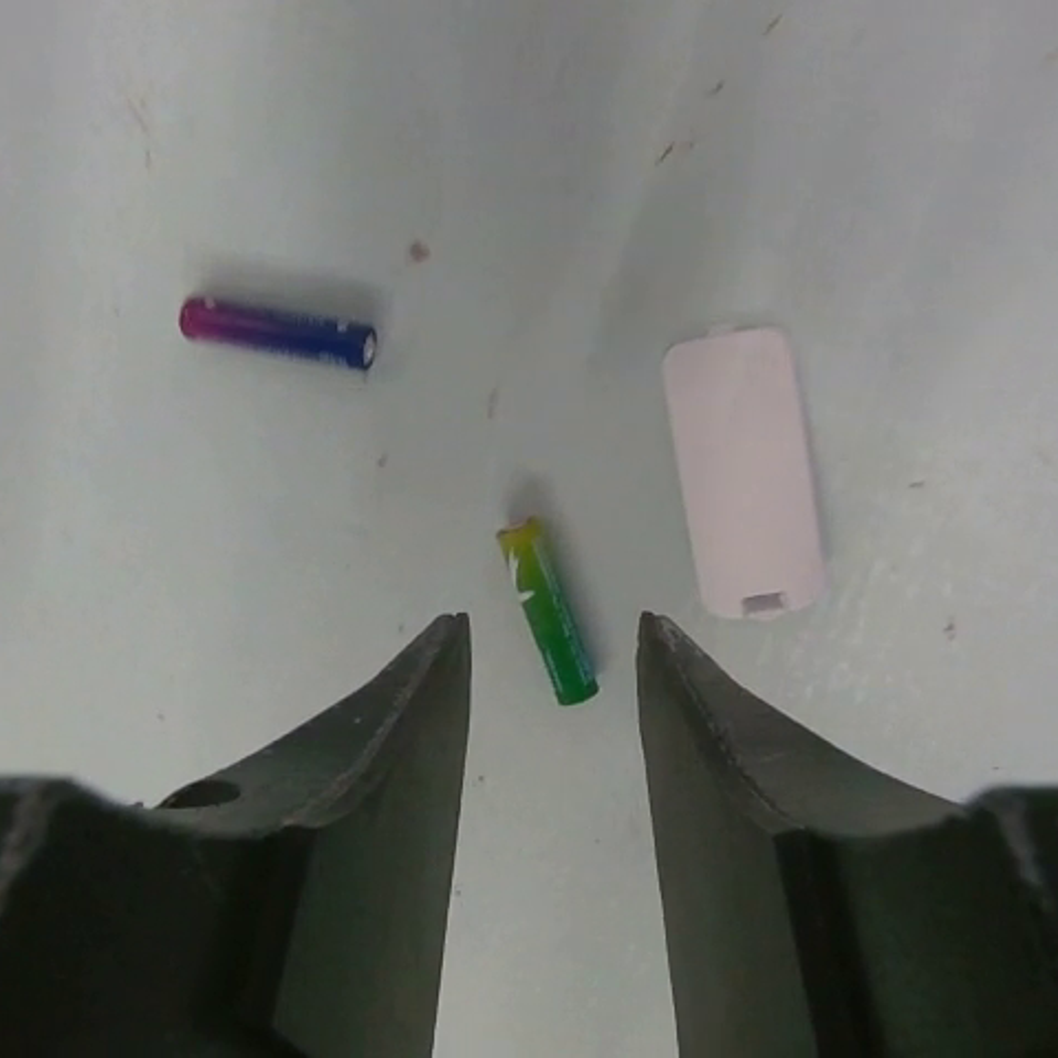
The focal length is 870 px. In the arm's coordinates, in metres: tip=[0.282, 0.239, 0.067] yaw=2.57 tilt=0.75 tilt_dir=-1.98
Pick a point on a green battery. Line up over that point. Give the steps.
Green battery: pixel (521, 541)
Spot straight below the gripper: (587, 574)
Offset right in the picture ≈ -0.014 m
Offset up in the picture ≈ 0.009 m
Picture right, in the arm's axes = (cos(yaw), sin(yaw)) = (cos(2.57), sin(2.57)) = (-0.841, 0.541)
Picture up, in the arm's axes = (-sin(yaw), cos(yaw)) = (-0.541, -0.841)
Move = offset right × picture right + offset up × picture up = -0.014 × (-0.841, 0.541) + 0.009 × (-0.541, -0.841) = (0.007, -0.015) m
New position = tip + move = (0.282, 0.239) + (0.007, -0.015) = (0.289, 0.224) m
Distance to move = √(0.007² + (-0.015)²) = 0.017 m
Lined up to begin with (within 0.02 m)? 0.017 < 0.02, so yes
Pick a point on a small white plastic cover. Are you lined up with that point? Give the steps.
Small white plastic cover: pixel (732, 386)
Spot straight below the gripper: (587, 574)
Offset right in the picture ≈ 0.032 m
Offset up in the picture ≈ 0.042 m
Picture right, in the arm's axes = (cos(yaw), sin(yaw)) = (cos(2.57), sin(2.57)) = (-0.841, 0.541)
Picture up, in the arm's axes = (-sin(yaw), cos(yaw)) = (-0.541, -0.841)
Move = offset right × picture right + offset up × picture up = 0.032 × (-0.841, 0.541) + 0.042 × (-0.541, -0.841) = (-0.050, -0.018) m
New position = tip + move = (0.282, 0.239) + (-0.050, -0.018) = (0.232, 0.221) m
Distance to move = √((-0.050)² + (-0.018)²) = 0.053 m
Lined up (within 0.02 m)? 0.053 ≥ 0.02, so no
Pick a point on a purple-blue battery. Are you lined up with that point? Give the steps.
Purple-blue battery: pixel (300, 336)
Spot straight below the gripper: (587, 574)
Offset right in the picture ≈ -0.062 m
Offset up in the picture ≈ 0.054 m
Picture right, in the arm's axes = (cos(yaw), sin(yaw)) = (cos(2.57), sin(2.57)) = (-0.841, 0.541)
Picture up, in the arm's axes = (-sin(yaw), cos(yaw)) = (-0.541, -0.841)
Move = offset right × picture right + offset up × picture up = -0.062 × (-0.841, 0.541) + 0.054 × (-0.541, -0.841) = (0.023, -0.079) m
New position = tip + move = (0.282, 0.239) + (0.023, -0.079) = (0.305, 0.160) m
Distance to move = √(0.023² + (-0.079)²) = 0.082 m
Lined up (within 0.02 m)? 0.082 ≥ 0.02, so no
